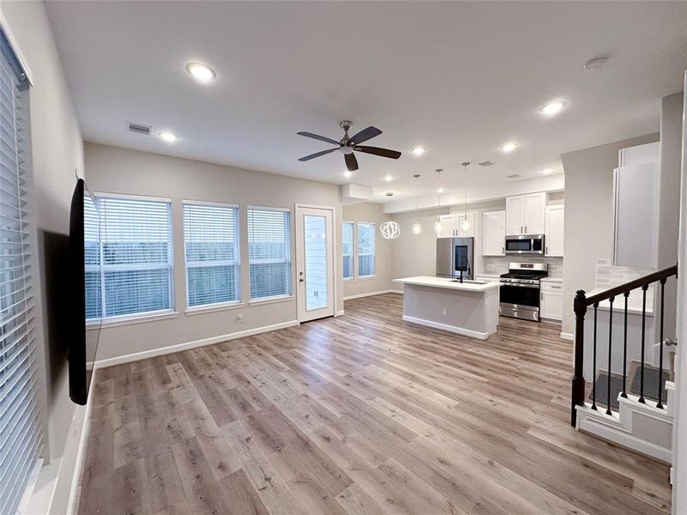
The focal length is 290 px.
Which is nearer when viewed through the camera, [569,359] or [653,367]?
[653,367]

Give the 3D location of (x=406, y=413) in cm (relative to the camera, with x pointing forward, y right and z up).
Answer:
(260, 58, -142)

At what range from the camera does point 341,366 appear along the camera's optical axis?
3621mm

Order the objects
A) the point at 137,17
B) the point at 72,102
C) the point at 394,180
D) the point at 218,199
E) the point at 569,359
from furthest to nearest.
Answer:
the point at 394,180
the point at 218,199
the point at 569,359
the point at 72,102
the point at 137,17

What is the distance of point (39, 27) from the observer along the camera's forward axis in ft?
4.84

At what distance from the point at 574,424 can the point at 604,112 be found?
9.89ft

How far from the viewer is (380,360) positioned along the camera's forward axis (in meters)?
3.82

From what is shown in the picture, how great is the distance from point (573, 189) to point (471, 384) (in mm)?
3255

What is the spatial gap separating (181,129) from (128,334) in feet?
9.08

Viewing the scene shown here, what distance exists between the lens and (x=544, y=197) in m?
5.57

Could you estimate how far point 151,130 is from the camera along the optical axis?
10.6 feet

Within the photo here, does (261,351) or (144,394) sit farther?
(261,351)

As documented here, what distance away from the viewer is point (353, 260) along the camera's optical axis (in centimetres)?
845

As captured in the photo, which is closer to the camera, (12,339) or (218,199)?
(12,339)

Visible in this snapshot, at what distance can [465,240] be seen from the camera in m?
6.89

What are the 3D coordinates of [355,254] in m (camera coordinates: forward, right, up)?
(8.49, 0.37, 0.09)

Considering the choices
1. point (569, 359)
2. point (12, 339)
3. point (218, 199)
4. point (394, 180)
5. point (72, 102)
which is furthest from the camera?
point (394, 180)

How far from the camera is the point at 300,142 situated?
3.61 m

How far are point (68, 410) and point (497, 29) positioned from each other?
11.6ft

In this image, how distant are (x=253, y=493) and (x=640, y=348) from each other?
3.77 meters

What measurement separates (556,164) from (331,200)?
4.02 meters

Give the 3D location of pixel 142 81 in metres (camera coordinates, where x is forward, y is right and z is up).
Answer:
(2.31, -1.63, 1.42)

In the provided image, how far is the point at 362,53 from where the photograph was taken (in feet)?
6.63
